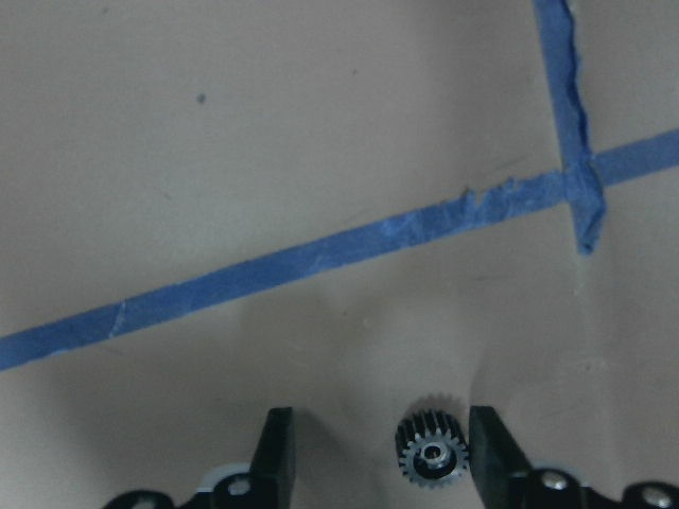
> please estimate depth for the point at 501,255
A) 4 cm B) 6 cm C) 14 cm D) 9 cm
C
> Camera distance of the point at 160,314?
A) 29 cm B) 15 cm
B
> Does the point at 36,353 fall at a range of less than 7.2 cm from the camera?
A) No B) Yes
A
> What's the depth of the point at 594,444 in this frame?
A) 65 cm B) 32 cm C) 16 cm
C
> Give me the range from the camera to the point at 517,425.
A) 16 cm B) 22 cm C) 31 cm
A
